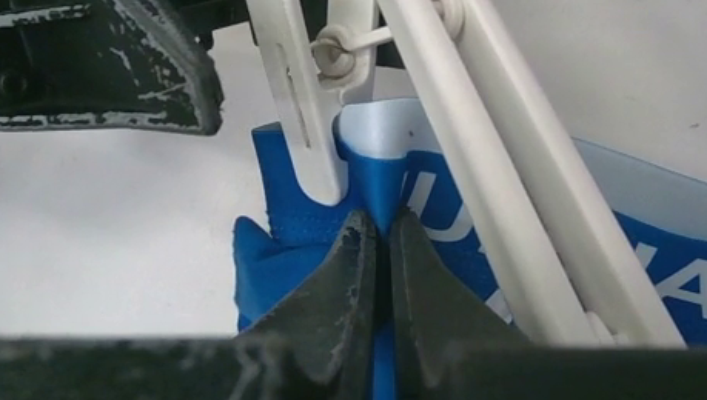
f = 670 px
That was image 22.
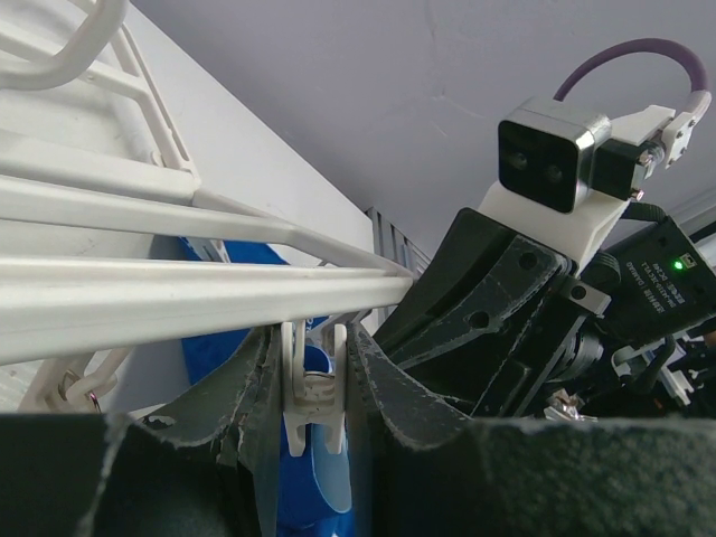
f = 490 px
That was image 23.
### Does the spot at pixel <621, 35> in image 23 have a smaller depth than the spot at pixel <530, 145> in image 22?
nope

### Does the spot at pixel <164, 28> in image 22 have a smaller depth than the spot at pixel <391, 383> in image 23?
nope

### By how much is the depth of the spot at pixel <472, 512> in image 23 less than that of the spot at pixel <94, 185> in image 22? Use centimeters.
37.5 cm

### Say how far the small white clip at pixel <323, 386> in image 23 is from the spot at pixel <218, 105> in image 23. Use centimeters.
46.3 cm

